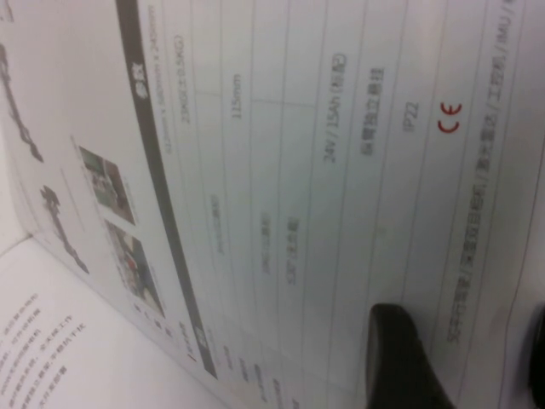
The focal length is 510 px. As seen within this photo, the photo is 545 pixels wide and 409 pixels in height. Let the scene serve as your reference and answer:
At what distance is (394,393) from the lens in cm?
7.5

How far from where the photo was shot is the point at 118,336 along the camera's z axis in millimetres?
263

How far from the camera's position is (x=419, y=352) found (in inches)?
3.44

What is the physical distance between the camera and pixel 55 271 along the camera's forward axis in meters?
0.298

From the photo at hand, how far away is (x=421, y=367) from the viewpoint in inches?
3.23

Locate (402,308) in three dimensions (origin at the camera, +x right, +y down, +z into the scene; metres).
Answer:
(0.027, 0.020, 0.105)

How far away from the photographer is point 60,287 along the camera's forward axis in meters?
0.292

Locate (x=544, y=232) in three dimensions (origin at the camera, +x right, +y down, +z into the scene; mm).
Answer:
(60, 5, 113)

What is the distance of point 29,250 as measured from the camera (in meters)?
0.313

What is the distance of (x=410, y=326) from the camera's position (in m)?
0.097

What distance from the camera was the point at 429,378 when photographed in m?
0.079
